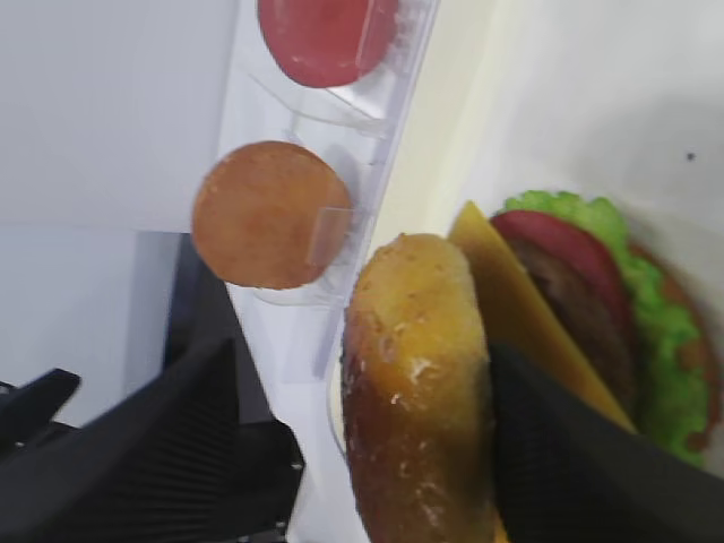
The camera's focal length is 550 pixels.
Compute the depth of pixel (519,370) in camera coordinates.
about 102 millimetres
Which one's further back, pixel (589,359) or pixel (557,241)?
pixel (557,241)
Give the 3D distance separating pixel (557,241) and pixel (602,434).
about 87 millimetres
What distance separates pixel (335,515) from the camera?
about 376 millimetres
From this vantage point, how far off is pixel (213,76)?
about 716 millimetres
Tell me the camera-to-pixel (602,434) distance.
about 81 millimetres
